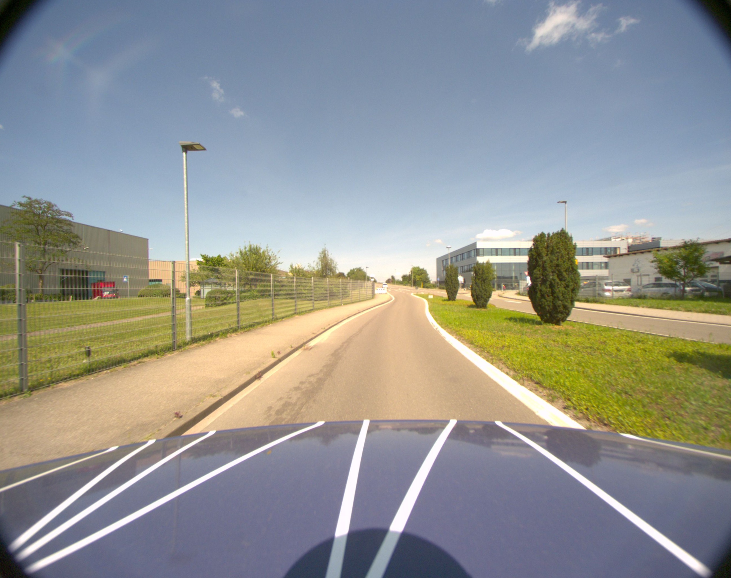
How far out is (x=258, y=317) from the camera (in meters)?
12.0

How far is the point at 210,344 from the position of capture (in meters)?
7.03

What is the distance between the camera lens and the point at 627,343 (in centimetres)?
670

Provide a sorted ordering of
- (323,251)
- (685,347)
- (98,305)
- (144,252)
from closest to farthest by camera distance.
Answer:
(685,347)
(98,305)
(323,251)
(144,252)

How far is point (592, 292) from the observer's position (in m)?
18.4

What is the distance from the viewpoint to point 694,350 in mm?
5834

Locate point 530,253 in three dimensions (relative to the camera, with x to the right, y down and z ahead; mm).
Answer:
(5603, -1299, 8789)

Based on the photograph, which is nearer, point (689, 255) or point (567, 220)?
point (689, 255)

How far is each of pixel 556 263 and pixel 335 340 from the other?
7449 millimetres

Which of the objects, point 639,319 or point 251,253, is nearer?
point 639,319

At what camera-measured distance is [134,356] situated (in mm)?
5554

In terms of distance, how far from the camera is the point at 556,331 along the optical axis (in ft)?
27.7

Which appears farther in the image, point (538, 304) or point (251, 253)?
point (251, 253)

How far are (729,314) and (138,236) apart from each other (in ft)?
239

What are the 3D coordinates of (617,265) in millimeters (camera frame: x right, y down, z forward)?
(39669, -4163, 40691)

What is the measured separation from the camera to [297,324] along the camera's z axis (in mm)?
11156

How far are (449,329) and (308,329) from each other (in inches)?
212

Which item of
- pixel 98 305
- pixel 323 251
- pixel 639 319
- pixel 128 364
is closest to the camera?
pixel 128 364

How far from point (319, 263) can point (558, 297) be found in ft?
129

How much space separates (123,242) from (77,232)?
301 inches

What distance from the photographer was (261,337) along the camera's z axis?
8.48m

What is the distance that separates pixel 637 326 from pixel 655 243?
4122 inches

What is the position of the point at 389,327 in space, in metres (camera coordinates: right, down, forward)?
(0.98, 1.52, 11.06)
